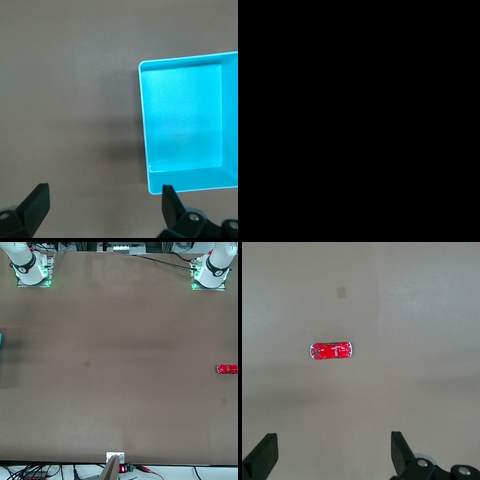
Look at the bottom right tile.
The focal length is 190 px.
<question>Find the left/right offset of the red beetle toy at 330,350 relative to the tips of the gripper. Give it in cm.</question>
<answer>left by 3.7</answer>
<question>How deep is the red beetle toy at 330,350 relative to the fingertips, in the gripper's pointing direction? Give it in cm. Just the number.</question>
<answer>36.8</answer>
